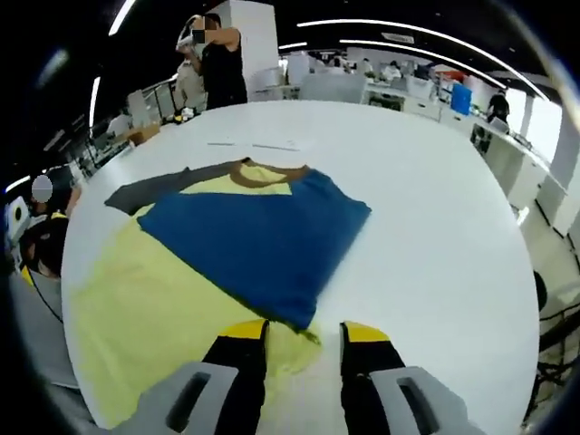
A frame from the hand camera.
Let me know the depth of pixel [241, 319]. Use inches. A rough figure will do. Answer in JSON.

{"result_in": 6}

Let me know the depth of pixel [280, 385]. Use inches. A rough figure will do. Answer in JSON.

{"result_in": 4}

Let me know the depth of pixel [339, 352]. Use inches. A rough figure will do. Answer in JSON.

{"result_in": 5}

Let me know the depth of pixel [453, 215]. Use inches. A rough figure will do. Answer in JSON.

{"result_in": 8}

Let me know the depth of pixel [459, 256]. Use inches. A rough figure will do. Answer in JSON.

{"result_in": 6}

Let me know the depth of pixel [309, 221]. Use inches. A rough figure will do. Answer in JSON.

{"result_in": 8}

